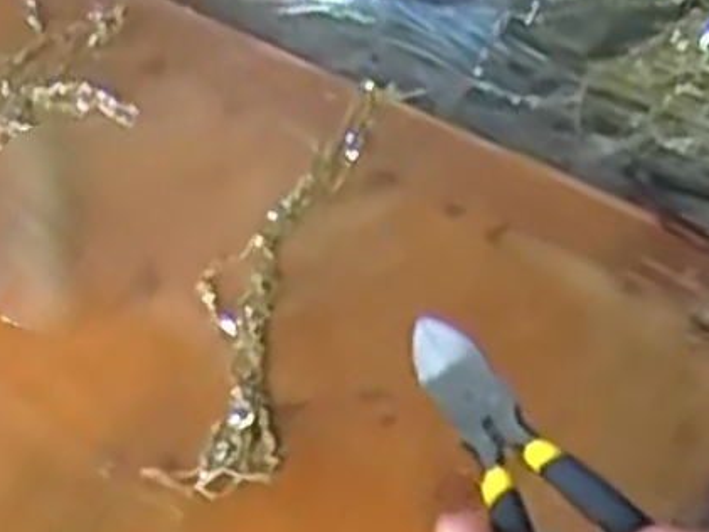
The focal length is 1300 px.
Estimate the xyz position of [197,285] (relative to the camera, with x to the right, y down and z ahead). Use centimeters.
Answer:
(-8.3, 1.0, 68.3)

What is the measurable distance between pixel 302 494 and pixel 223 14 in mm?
534

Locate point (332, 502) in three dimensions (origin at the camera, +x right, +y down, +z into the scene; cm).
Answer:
(-0.9, 10.2, 56.0)

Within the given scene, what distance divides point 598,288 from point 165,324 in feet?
0.76

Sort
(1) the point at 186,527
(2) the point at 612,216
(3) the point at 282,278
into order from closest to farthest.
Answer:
(1) the point at 186,527 → (3) the point at 282,278 → (2) the point at 612,216

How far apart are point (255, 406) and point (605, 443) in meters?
0.17

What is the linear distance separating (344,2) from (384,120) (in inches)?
8.17

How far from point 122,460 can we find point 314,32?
0.49 metres

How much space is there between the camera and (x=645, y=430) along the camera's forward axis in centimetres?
63.2

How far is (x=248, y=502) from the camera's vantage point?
1.821 ft

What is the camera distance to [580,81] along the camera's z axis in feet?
2.97

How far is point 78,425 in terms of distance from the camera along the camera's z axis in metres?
0.58

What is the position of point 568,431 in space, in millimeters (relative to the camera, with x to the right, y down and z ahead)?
(103, 80, 634)

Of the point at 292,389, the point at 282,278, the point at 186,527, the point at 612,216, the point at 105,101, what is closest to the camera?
the point at 186,527

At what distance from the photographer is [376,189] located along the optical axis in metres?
0.78

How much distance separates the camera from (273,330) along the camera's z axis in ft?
2.12

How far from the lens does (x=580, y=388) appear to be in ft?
2.10

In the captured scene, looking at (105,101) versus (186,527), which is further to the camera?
(105,101)

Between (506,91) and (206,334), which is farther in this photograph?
(506,91)

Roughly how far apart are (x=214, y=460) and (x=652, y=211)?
32.1 centimetres

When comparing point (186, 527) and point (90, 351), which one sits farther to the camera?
point (90, 351)

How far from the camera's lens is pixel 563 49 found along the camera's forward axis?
0.96 m

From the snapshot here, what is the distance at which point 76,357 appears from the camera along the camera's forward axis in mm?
627
